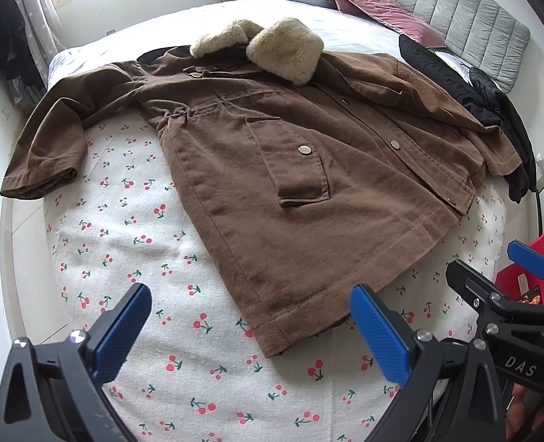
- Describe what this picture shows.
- A brown jacket with a fluffy beige collar lies spread out on a white sheet with a red cherry print, with black and blue gripper parts at the edges of the view.
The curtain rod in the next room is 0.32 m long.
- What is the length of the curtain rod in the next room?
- The curtain rod is 0.32 m long.
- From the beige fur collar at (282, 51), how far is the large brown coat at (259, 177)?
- ~26.0 centimetres.
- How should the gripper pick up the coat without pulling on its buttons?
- Pinch a thick fold of the fabric away from the buttons and lift it slowly.
